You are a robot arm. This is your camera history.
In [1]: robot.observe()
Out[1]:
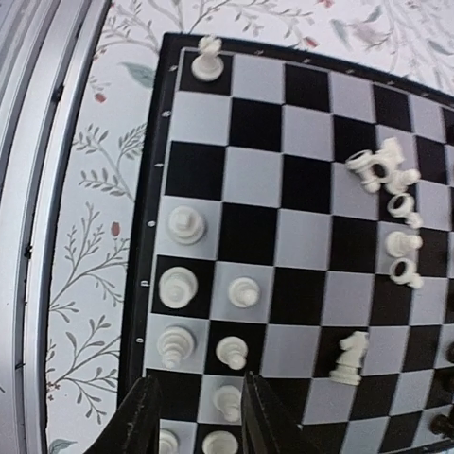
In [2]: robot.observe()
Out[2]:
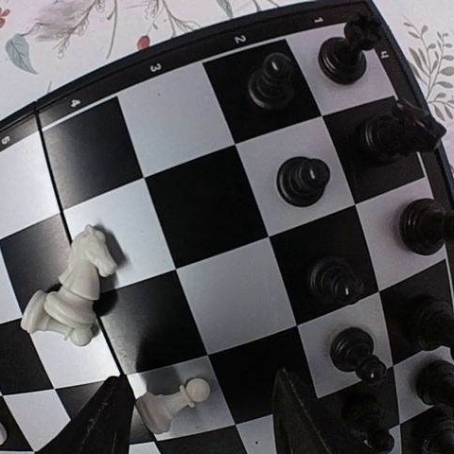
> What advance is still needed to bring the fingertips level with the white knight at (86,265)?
2.1 cm.
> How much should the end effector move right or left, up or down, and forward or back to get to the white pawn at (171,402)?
1.0 cm left / 0.9 cm down / 0.1 cm forward.
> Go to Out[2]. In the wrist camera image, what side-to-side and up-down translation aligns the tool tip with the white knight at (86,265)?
3.6 cm left / 3.4 cm up.
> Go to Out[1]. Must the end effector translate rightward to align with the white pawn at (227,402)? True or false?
True.
